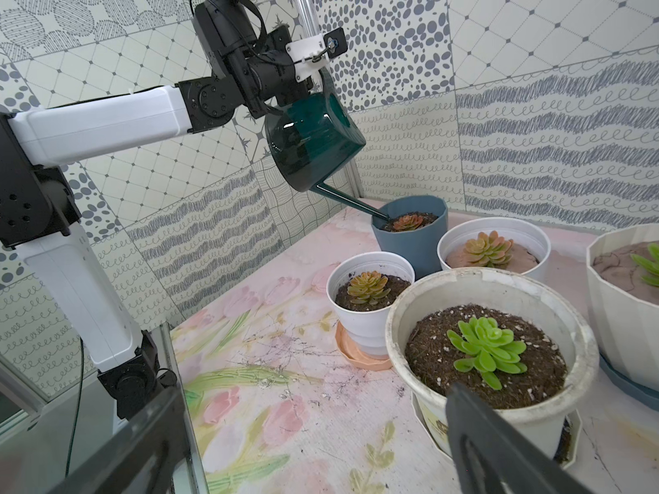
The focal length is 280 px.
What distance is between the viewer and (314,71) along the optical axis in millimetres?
446

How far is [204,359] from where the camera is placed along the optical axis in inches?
22.47

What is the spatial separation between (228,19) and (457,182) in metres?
0.596

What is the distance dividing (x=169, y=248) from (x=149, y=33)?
0.462 m

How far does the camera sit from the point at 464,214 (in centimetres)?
69.8

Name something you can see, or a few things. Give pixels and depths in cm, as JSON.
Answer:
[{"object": "dark green watering can", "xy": [312, 140], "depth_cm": 49.5}, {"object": "reddish succulent", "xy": [408, 221], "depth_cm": 52.6}]

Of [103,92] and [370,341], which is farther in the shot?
[103,92]

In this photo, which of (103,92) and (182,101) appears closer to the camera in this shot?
(182,101)

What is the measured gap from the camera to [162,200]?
66.1cm

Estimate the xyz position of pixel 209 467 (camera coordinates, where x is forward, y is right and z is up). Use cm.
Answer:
(38.8, -17.2, -29.3)

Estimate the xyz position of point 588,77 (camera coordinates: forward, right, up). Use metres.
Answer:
(0.454, 0.401, 0.246)

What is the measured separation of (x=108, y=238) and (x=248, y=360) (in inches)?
17.00

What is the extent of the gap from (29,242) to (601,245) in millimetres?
671

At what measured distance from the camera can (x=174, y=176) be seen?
664mm

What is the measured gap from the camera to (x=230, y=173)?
0.745 meters

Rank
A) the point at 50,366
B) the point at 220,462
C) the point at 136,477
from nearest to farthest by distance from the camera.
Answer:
the point at 136,477 < the point at 220,462 < the point at 50,366

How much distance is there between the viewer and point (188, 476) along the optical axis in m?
0.387

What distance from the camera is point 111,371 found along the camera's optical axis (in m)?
0.384
